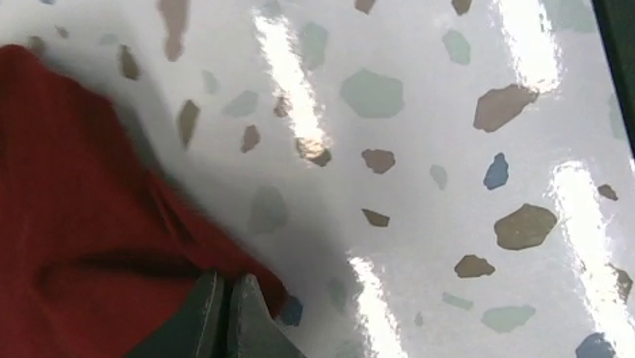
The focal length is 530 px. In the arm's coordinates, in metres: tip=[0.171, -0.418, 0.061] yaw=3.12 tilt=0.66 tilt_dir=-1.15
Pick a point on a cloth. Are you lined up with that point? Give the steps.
Cloth: at (3, 248)
Where the gripper would land, going straight down: (278, 228)
Gap right in the picture ≈ -0.121 m
Gap up in the picture ≈ -0.019 m
Picture right, in the arm's axes = (cos(yaw), sin(yaw)) = (cos(3.12), sin(3.12)) = (-1.000, 0.022)
Picture up, in the arm's axes = (-sin(yaw), cos(yaw)) = (-0.022, -1.000)
Move = gap right × picture right + gap up × picture up = -0.121 × (-1.000, 0.022) + (-0.019) × (-0.022, -1.000) = (0.121, 0.016) m
Goal = tip + move = (0.171, -0.418) + (0.121, 0.016) = (0.292, -0.402) m
Distance to move = √(0.121² + 0.016²) = 0.122 m
Lined up (within 0.02 m)? 0.122 ≥ 0.02, so no
